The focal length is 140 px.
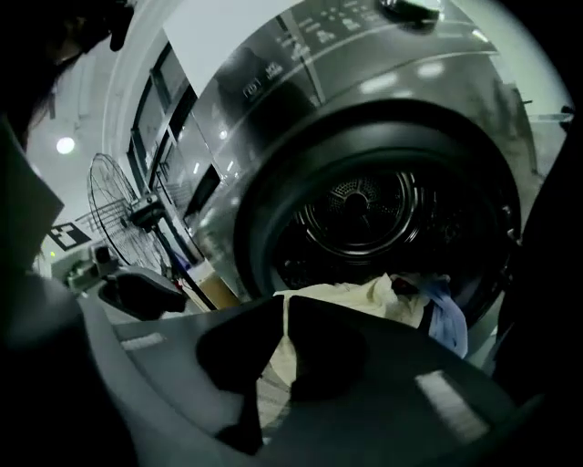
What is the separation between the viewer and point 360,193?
527mm

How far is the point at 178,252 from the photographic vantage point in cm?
236.7

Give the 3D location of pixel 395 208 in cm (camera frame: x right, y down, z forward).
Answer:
(44.3, -8.8, 48.9)

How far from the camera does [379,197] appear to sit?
1.649 feet

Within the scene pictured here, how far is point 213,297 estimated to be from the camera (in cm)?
89.8

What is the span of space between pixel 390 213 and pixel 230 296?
3.942ft

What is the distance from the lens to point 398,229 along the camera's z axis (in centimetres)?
49.8

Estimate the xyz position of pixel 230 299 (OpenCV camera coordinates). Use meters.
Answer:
(-0.473, 0.567, 1.004)

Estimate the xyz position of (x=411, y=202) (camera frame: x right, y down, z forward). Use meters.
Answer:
(0.486, -0.110, 0.441)

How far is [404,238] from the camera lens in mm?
483

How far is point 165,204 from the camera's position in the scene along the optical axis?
7.192 ft

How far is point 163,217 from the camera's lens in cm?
249.7

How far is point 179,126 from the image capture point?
1.445 meters
